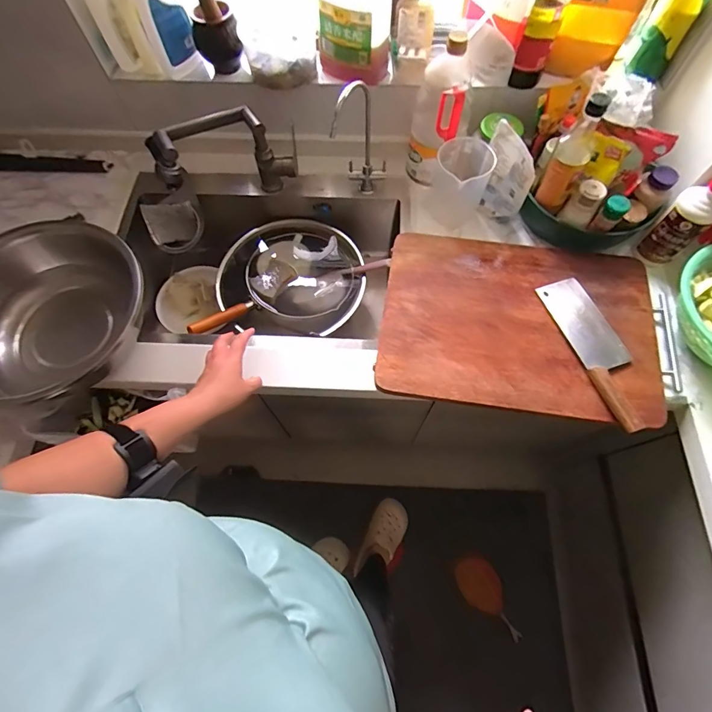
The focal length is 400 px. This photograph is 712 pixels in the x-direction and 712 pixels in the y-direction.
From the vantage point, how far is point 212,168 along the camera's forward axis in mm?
983

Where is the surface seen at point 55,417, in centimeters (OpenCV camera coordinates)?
(-56.9, 11.6, 76.5)

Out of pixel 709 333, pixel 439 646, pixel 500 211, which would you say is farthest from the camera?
pixel 439 646

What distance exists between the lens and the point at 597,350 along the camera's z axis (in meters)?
0.712

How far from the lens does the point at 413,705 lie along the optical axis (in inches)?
45.87

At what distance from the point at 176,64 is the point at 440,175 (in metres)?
0.552

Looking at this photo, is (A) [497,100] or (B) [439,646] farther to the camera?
(B) [439,646]

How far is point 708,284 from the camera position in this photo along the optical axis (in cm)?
69.0

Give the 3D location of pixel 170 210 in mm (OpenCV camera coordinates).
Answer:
(-402, -315, 874)

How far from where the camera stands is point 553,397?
2.267ft

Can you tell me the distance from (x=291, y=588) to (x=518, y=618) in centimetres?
116.6

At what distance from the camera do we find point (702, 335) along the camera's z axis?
67.1 centimetres

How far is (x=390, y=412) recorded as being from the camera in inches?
53.82

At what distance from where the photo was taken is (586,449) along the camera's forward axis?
114.3 cm

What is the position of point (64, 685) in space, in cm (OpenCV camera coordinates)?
(-11.8, 13.4, 16.4)

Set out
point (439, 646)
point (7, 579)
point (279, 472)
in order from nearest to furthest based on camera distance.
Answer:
point (7, 579), point (439, 646), point (279, 472)

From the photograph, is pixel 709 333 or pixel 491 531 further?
pixel 491 531

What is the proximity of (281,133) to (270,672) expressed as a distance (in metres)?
0.946

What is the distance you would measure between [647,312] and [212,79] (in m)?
0.951

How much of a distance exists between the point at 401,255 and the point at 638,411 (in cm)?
49.5

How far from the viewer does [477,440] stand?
1.347 metres

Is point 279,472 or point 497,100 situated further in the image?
point 279,472

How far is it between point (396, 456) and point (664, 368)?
89.3 cm
